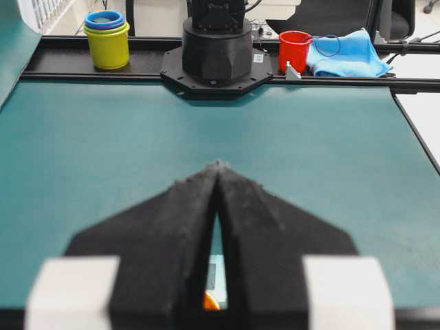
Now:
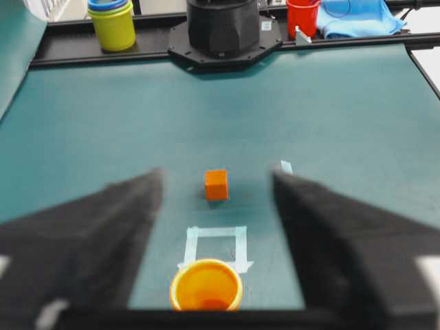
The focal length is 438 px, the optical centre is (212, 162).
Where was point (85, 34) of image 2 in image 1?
[79, 50]
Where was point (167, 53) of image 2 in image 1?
[159, 76]
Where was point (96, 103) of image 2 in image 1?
[85, 120]
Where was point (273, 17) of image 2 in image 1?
[265, 50]
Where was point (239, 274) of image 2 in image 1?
[217, 303]
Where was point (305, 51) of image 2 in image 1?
[294, 86]
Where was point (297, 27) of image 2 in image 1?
[288, 62]
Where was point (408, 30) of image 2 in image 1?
[394, 74]
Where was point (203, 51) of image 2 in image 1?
[195, 77]
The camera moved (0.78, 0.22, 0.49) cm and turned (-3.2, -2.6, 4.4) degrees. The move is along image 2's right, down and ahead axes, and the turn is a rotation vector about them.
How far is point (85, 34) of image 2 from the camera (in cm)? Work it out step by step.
Same point in image 1: (79, 50)
Lens distortion: small
Without the rotation = (79, 50) rotated by (3.2, 2.6, -4.4) degrees = (89, 35)
Disparity in x = 89 − 85 = 4 px, too small to triangulate
Depth by eye ≈ 100.8 cm
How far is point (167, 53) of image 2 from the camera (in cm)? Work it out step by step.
Same point in image 1: (159, 76)
Lens distortion: small
Without the rotation = (159, 76) rotated by (3.2, 2.6, -4.4) degrees = (171, 54)
Disparity in x = 171 − 167 = 4 px, too small to triangulate
Depth by eye ≈ 86.3 cm
